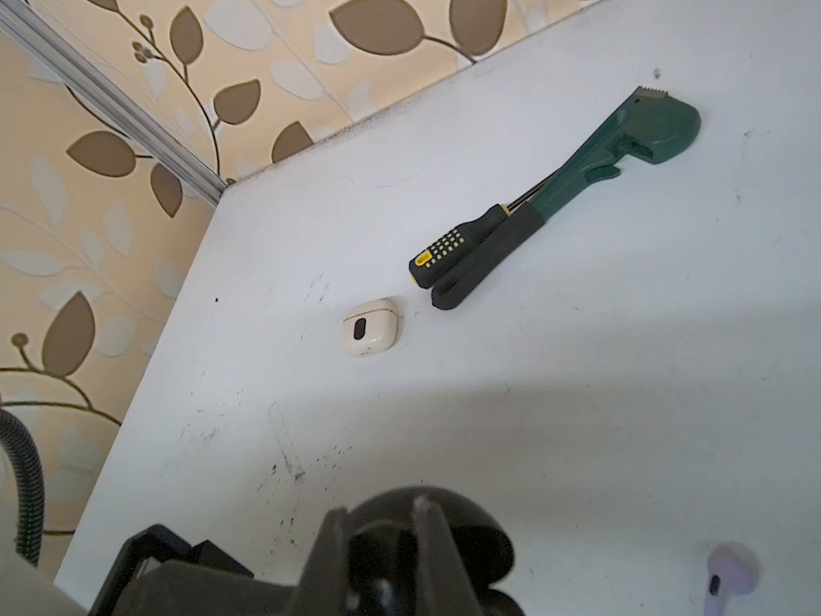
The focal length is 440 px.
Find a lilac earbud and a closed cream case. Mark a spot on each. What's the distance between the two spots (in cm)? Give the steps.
Lilac earbud: pixel (725, 587), depth ~ 18.9 cm
Closed cream case: pixel (371, 328), depth ~ 36.7 cm
Gap across the image ~ 18.1 cm
Depth gap = 36.7 - 18.9 = 17.8 cm
Total distance = sqrt(gap across the image**2 + depth gap**2) = sqrt(18.1**2 + 17.8**2) = 25.4 cm
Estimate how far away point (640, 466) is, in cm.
23.4
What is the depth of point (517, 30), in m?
0.511
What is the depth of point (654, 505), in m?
0.223
